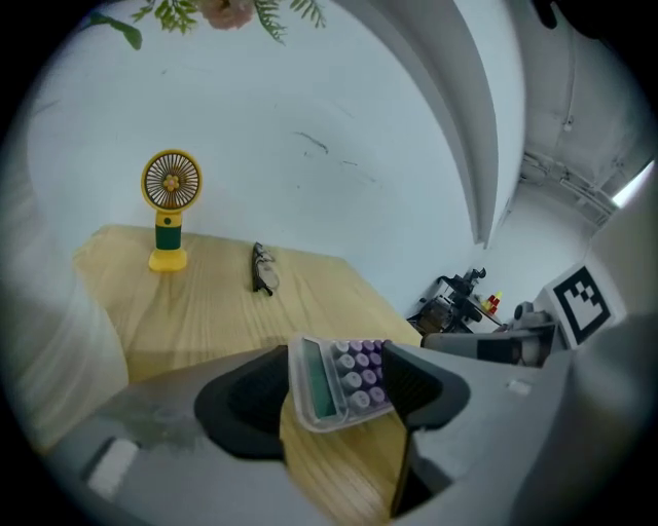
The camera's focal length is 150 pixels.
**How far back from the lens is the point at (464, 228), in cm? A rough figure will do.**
108 centimetres

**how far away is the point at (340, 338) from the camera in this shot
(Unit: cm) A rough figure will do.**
20 centimetres

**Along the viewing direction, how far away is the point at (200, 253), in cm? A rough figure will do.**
20 centimetres

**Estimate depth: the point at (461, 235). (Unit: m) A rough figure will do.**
1.13 metres

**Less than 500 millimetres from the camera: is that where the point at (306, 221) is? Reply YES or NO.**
YES

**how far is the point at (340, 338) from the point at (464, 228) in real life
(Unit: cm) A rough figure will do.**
148 centimetres

